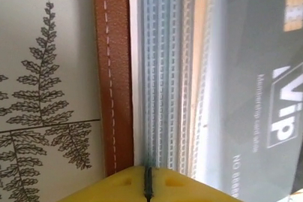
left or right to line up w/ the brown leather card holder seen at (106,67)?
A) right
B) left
B
